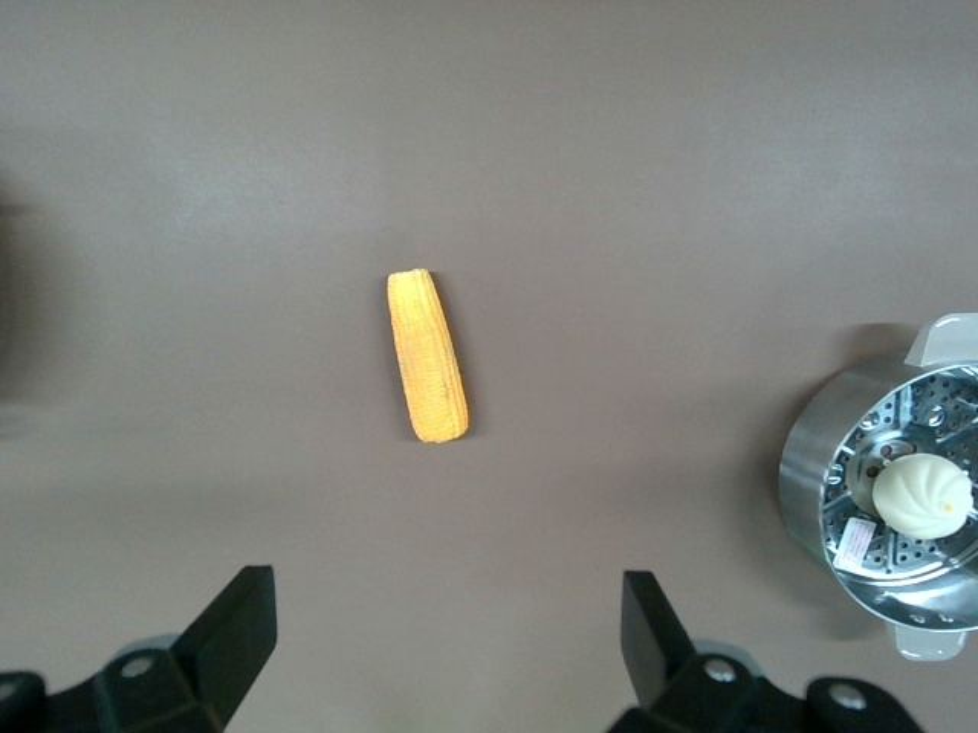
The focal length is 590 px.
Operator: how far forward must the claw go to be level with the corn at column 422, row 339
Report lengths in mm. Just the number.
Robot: 345
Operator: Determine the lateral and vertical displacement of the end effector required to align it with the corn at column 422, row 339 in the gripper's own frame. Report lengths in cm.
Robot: 4.5 left, then 4.5 up
